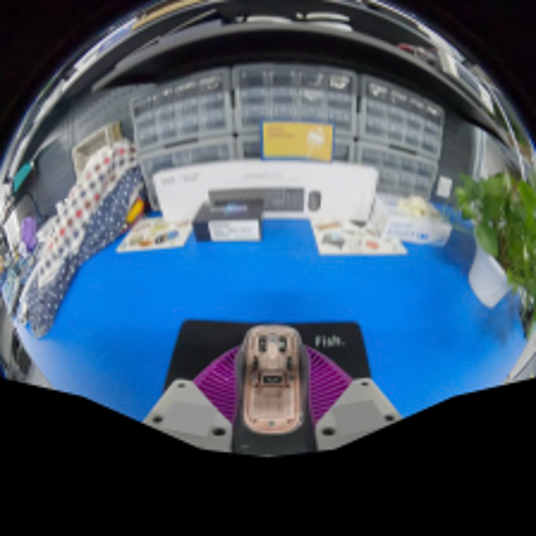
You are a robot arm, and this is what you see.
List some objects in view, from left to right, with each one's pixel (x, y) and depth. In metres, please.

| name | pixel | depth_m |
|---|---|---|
| sticker sheet | [149, 233] | 0.489 |
| black mouse pad | [197, 343] | 0.263 |
| black box | [240, 221] | 0.406 |
| yellow box | [281, 139] | 0.372 |
| white keyboard box | [290, 190] | 0.449 |
| sticker sheet | [336, 238] | 0.435 |
| white tissue pack | [412, 221] | 0.388 |

